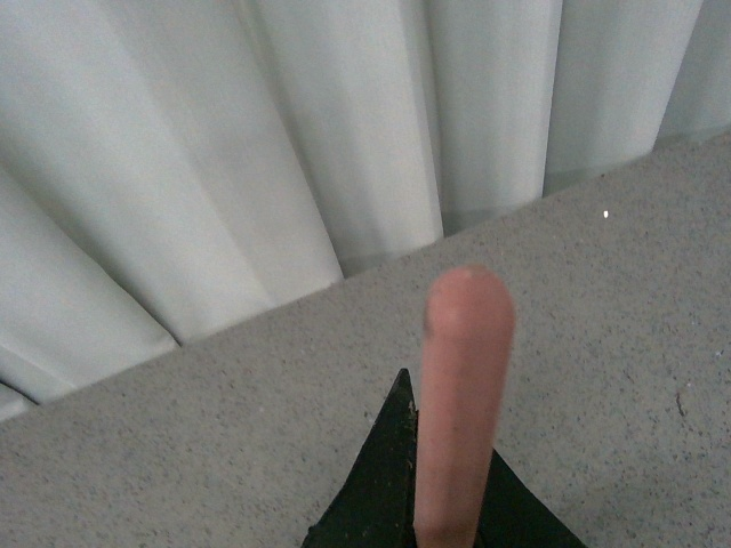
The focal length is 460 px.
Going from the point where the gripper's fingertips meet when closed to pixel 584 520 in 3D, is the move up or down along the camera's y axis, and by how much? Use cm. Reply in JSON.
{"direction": "down", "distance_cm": 12.3}

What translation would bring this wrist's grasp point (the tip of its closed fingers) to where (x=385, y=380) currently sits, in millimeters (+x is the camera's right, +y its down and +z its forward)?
(8, 57, 257)

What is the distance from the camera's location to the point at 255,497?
0.321 meters

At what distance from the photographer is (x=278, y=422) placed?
0.353m

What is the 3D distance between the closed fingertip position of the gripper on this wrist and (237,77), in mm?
254

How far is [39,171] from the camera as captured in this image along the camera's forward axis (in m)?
0.302

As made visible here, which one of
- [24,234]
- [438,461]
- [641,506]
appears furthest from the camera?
[24,234]

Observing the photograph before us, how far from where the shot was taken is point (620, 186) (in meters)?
0.433

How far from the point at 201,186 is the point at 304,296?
0.150 m

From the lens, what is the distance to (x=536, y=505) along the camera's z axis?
6.2cm

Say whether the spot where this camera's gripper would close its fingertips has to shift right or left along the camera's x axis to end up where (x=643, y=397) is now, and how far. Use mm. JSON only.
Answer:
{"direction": "right", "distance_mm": 182}

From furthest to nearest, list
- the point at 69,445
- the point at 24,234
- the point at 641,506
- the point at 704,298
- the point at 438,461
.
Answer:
the point at 69,445
the point at 704,298
the point at 24,234
the point at 641,506
the point at 438,461

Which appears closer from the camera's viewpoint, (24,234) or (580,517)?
(580,517)

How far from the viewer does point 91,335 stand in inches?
14.75

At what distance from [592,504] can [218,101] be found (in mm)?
340

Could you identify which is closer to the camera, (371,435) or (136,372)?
(371,435)

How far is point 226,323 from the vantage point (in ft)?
1.428

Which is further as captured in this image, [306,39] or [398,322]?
[398,322]

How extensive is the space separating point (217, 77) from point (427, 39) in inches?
6.53

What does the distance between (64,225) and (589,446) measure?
39.6cm

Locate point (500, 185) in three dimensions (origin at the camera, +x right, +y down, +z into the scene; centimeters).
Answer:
(13.5, -9.5, 45.6)

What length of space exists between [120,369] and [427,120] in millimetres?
350

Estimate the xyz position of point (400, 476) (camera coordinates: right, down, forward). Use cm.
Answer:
(0.5, 2.9, 6.7)

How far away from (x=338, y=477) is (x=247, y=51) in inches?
11.47

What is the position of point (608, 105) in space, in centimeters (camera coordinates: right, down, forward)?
(23.2, -16.7, 43.2)

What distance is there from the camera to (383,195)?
41.0 cm

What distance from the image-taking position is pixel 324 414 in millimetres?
349
